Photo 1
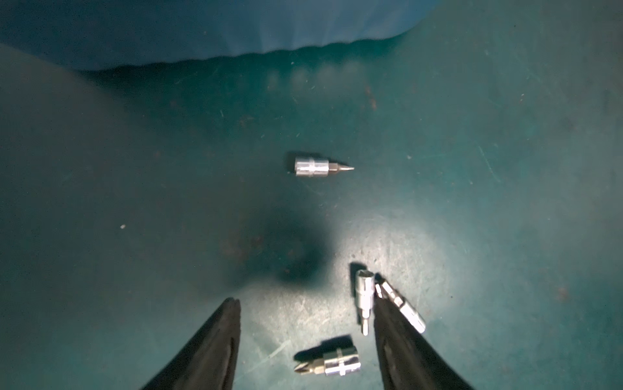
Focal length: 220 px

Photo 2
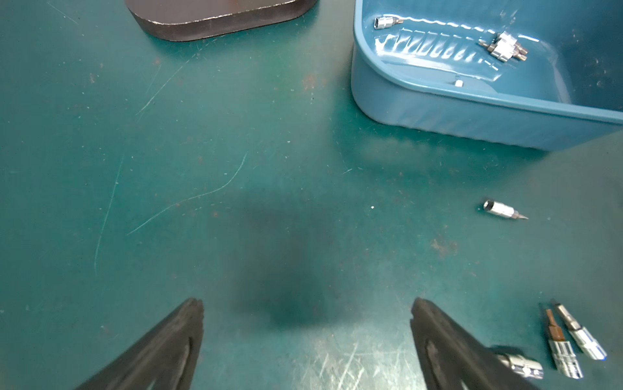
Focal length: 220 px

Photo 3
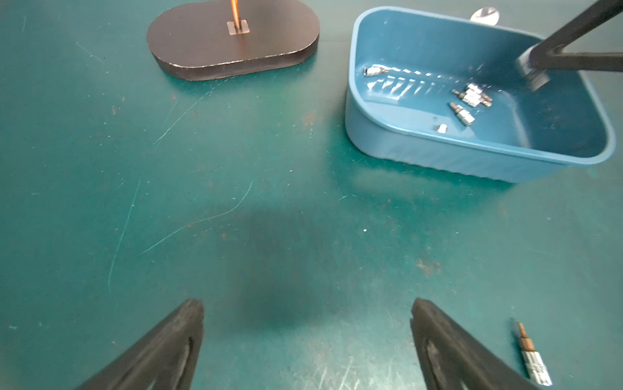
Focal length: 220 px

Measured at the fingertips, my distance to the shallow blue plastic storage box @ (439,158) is 7.2 inches.
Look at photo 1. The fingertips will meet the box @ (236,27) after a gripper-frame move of 1.1 inches left, 4.0 inches up and 1.6 inches forward.
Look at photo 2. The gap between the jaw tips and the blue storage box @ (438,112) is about 6.4 inches.
